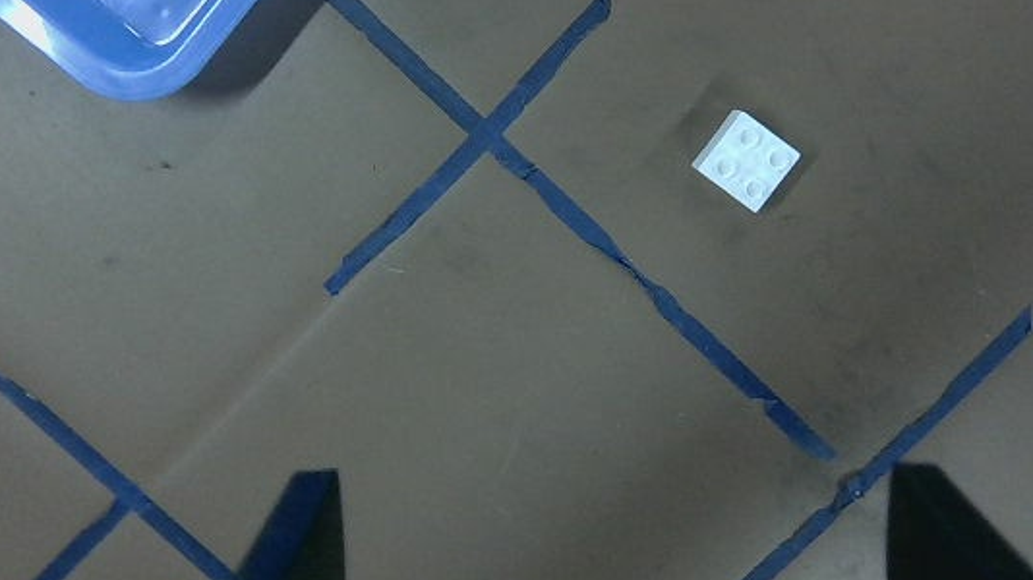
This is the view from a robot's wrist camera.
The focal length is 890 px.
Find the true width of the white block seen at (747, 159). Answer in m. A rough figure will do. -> approximately 0.03 m
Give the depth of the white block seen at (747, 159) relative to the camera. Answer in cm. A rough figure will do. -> approximately 38 cm
